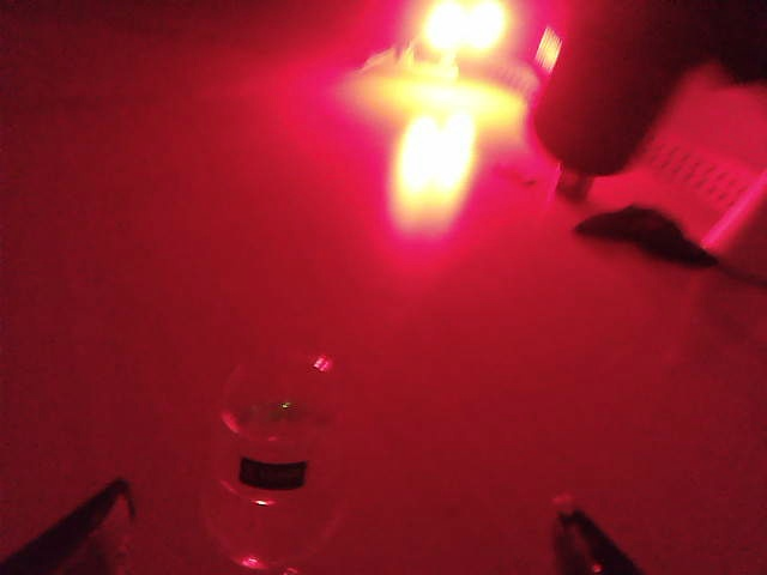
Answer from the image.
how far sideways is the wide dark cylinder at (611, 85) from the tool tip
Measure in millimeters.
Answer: From here, 100 millimeters to the right.
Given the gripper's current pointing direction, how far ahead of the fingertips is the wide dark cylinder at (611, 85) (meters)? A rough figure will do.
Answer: Something like 0.18 meters.
